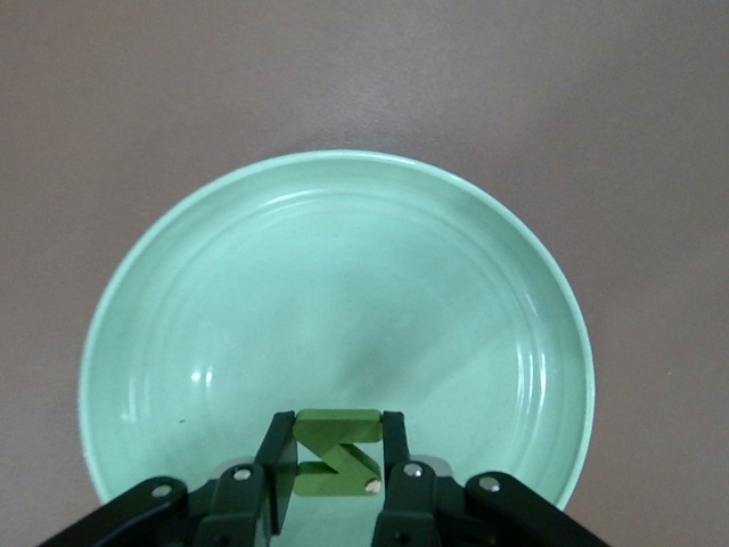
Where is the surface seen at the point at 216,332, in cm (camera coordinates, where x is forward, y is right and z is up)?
(18.6, -6.3, -2.4)

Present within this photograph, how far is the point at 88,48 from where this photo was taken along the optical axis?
0.566ft

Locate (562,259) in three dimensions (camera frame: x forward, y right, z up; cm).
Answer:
(19.2, 8.5, 0.7)

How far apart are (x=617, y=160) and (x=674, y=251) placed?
0.160 ft

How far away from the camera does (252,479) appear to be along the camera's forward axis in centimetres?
11.3

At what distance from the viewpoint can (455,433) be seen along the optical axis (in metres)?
0.20

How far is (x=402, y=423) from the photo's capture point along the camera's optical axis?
14.6 cm

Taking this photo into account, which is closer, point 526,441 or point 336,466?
point 336,466

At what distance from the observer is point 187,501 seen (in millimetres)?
110

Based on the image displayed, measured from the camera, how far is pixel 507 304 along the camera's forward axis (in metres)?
0.18

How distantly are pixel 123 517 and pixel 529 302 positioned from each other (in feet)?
0.50

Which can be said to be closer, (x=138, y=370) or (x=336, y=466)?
(x=336, y=466)

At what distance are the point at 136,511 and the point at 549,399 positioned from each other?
0.15 meters

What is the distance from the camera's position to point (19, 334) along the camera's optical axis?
0.18 metres

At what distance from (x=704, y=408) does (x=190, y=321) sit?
9.27 inches

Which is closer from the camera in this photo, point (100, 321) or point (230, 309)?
point (100, 321)

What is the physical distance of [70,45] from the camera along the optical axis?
0.17 meters

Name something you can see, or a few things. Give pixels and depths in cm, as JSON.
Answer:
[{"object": "green letter", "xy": [334, 452], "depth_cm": 14.9}, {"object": "green plate", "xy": [205, 296], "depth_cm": 18.3}]
